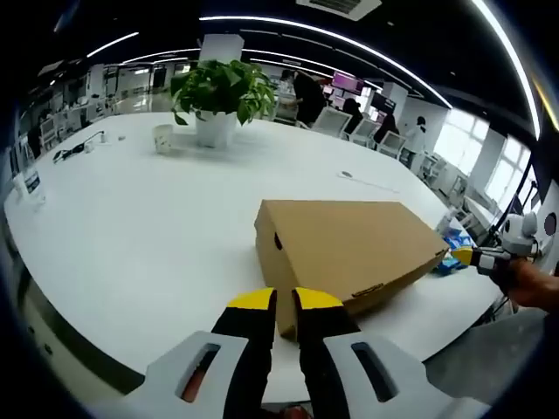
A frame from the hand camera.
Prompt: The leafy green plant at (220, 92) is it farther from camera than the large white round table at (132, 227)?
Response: Yes.

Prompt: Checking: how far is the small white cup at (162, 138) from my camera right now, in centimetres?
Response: 43.3 centimetres.

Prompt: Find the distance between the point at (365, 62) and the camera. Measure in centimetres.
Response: 390.0 centimetres.

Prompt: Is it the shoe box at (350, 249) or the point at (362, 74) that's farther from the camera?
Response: The point at (362, 74).

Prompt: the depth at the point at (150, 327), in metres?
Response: 0.140 metres.

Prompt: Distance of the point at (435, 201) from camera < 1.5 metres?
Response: Yes.

